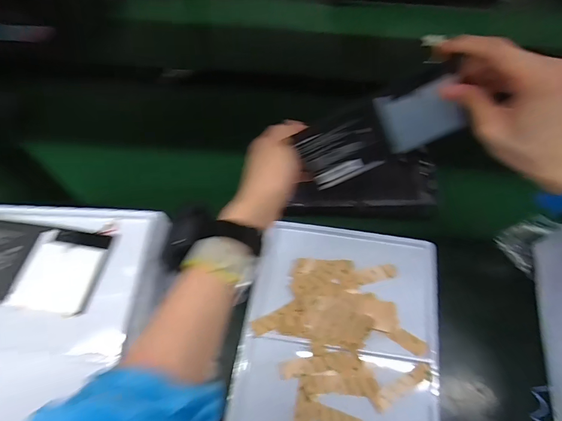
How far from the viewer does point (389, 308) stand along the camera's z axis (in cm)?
43.5

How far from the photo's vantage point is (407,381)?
1.295ft

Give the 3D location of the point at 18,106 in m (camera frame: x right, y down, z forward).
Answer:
(-0.457, -0.182, 0.632)

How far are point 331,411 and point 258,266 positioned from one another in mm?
199

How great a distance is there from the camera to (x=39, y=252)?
39.6cm

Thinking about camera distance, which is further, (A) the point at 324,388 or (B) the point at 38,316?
(A) the point at 324,388

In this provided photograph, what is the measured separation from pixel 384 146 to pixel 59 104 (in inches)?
24.93

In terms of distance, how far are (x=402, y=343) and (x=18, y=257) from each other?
0.46 m

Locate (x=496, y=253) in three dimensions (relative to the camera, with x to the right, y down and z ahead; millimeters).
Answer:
(322, 65, 475)

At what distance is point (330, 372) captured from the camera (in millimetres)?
405

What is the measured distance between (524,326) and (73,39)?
3.030ft

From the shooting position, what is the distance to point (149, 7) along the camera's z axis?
85.3 cm

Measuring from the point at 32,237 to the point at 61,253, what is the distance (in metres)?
0.04

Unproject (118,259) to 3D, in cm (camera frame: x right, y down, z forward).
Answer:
(-17.7, 5.4, 38.6)

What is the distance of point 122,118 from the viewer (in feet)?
2.45

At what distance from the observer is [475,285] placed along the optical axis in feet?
1.62

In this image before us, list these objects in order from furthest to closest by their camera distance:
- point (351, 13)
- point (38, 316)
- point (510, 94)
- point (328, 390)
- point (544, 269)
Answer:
point (351, 13) → point (544, 269) → point (328, 390) → point (38, 316) → point (510, 94)

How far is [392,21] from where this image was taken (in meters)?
0.90

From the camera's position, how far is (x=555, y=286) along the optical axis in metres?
0.42

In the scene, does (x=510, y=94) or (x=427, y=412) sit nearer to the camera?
(x=510, y=94)

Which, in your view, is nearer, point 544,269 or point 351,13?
point 544,269

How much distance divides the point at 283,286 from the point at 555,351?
0.35 m

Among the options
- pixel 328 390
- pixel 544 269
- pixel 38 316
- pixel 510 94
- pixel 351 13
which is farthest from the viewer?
pixel 351 13
